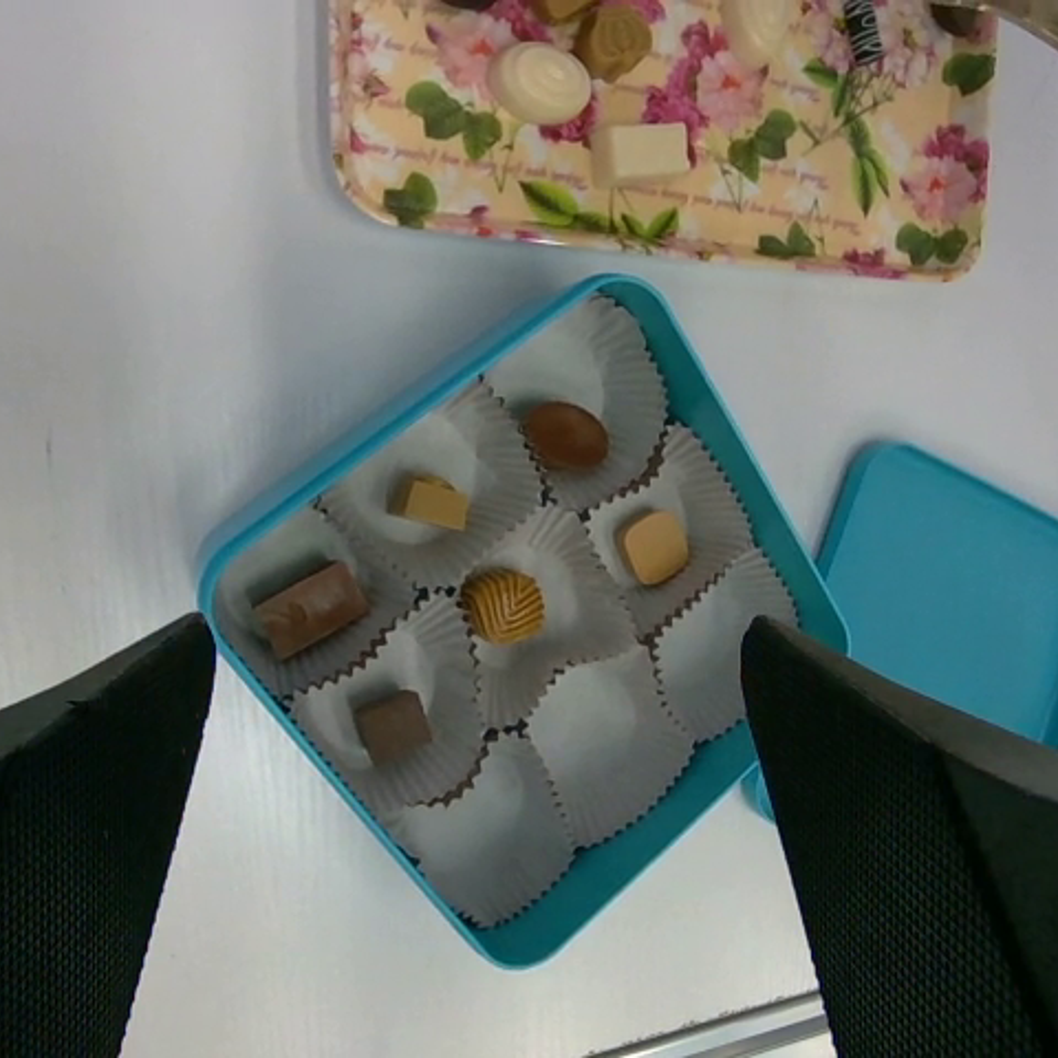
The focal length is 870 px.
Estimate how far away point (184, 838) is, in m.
0.31
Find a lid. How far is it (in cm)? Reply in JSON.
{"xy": [970, 596], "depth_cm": 42.9}
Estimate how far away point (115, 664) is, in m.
0.12
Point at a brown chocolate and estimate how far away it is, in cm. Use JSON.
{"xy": [309, 611], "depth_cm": 29.6}
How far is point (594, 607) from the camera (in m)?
0.33
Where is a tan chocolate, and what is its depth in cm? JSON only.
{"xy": [653, 541], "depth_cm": 34.8}
